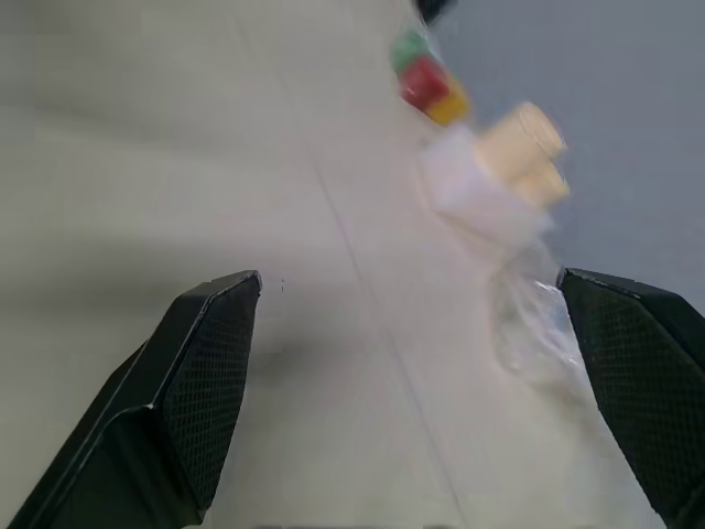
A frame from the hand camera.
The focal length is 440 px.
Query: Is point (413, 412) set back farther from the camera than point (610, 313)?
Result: Yes
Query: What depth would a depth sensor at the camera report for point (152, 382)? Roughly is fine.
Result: ~6 centimetres
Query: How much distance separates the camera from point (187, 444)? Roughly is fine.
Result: ~6 centimetres
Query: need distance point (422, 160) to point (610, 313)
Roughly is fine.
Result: ~38 centimetres
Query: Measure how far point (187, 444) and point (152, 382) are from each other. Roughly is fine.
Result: ~1 centimetre
